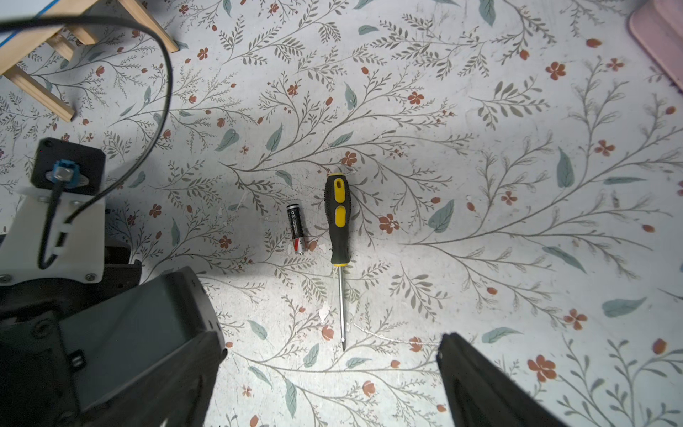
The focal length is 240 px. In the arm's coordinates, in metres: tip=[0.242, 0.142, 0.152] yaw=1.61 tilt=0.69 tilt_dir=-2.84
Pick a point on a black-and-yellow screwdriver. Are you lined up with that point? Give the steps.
Black-and-yellow screwdriver: at (338, 196)
Going straight down, the gripper lands at: (362, 295)
Offset right in the picture ≈ -0.020 m
Offset up in the picture ≈ 0.087 m
Picture right, in the arm's axes = (cos(yaw), sin(yaw)) = (cos(1.61), sin(1.61)) = (-0.039, 0.999)
Picture up, in the arm's axes = (-sin(yaw), cos(yaw)) = (-0.999, -0.039)
Move = offset right × picture right + offset up × picture up = -0.020 × (-0.039, 0.999) + 0.087 × (-0.999, -0.039) = (-0.086, -0.023) m
Target = tip + move = (0.242, 0.142) + (-0.086, -0.023) = (0.156, 0.119) m
Length of the move = √((-0.086)² + (-0.023)²) = 0.089 m
Lined up (within 0.02 m)? 0.089 ≥ 0.02, so no
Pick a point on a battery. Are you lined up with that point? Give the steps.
Battery: at (292, 209)
Going straight down, the gripper lands at: (362, 295)
Offset right in the picture ≈ -0.069 m
Offset up in the picture ≈ 0.079 m
Picture right, in the arm's axes = (cos(yaw), sin(yaw)) = (cos(1.61), sin(1.61)) = (-0.039, 0.999)
Picture up, in the arm's axes = (-sin(yaw), cos(yaw)) = (-0.999, -0.039)
Move = offset right × picture right + offset up × picture up = -0.069 × (-0.039, 0.999) + 0.079 × (-0.999, -0.039) = (-0.076, -0.072) m
Target = tip + move = (0.242, 0.142) + (-0.076, -0.072) = (0.166, 0.070) m
Length of the move = √((-0.076)² + (-0.072)²) = 0.105 m
Lined up (within 0.02 m)? 0.105 ≥ 0.02, so no
